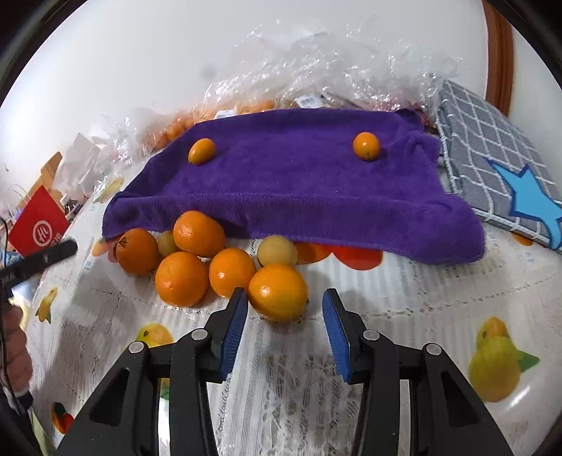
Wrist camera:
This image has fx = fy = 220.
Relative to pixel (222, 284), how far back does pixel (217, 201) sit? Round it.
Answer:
Estimated 0.03 meters.
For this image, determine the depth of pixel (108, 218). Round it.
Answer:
Around 0.20 meters.
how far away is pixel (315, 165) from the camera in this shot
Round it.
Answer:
Looks like 0.23 meters.
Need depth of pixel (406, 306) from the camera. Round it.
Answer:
Around 0.12 meters.
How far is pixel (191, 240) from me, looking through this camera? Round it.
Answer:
I'd estimate 0.14 meters.
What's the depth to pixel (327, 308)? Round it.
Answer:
The depth is 0.10 meters.
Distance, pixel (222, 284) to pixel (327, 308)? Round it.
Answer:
Roughly 0.06 meters in a straight line.
